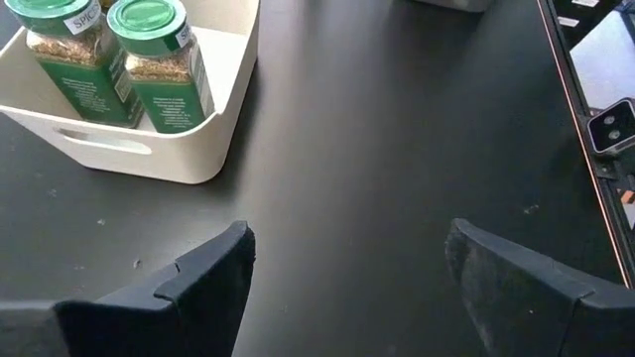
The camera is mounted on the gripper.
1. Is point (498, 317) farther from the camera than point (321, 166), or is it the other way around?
point (321, 166)
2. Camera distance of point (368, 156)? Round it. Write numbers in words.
thirty-one centimetres
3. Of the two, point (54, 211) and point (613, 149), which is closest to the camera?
point (54, 211)
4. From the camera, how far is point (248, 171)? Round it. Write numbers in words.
twenty-eight centimetres
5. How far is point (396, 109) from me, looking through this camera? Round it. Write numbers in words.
thirty-four centimetres
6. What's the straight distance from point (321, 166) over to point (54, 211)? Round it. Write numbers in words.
twenty-one centimetres
